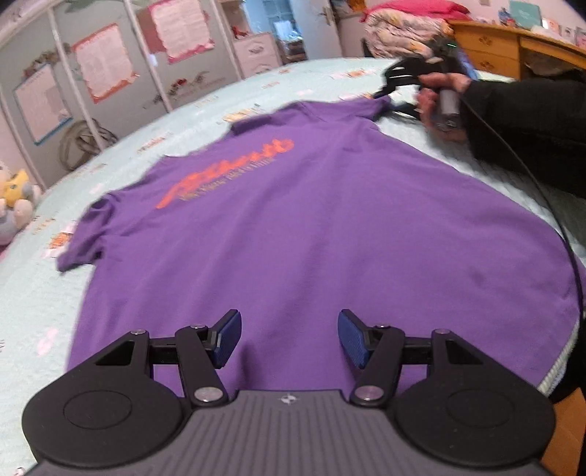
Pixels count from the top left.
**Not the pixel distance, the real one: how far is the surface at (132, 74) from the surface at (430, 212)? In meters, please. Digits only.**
2.398

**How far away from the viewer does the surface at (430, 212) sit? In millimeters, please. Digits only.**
207

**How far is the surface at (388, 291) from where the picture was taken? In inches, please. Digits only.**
6.6

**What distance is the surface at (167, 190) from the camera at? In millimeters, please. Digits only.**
392

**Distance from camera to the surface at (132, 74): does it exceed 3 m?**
no

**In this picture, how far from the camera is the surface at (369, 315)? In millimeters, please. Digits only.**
160

